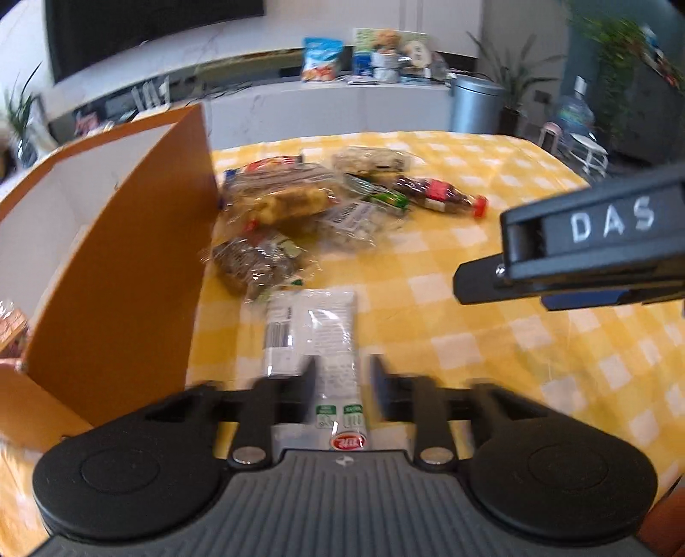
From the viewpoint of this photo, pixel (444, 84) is 51.7 in away.
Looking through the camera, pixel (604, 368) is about 6.7 in away.
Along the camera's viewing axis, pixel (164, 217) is 6.8 in out.
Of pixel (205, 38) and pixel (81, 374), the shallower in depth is pixel (81, 374).
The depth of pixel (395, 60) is 48.0 in.
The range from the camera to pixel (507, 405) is 3.0 in.
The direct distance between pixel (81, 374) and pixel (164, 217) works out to 4.6 in.
